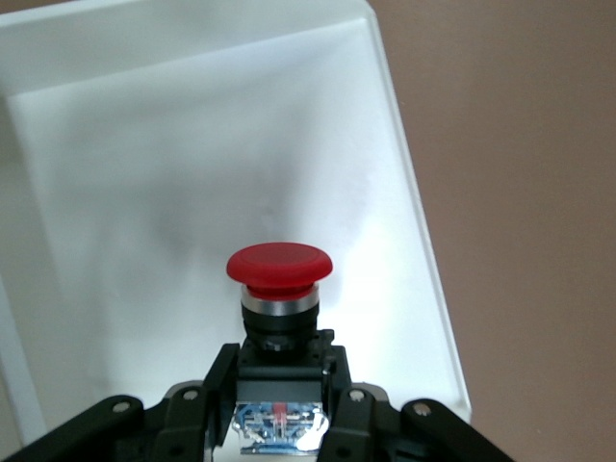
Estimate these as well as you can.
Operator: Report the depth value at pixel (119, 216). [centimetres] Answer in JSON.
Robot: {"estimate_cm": 22.7}
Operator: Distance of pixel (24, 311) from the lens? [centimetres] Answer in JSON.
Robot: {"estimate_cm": 22.5}
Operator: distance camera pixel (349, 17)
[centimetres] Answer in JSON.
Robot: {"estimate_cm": 22.6}
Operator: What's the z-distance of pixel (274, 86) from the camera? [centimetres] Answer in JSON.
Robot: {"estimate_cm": 22.8}
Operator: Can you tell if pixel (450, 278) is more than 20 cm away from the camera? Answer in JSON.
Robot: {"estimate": true}
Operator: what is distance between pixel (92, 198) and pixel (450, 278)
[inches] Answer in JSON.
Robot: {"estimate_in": 10.0}
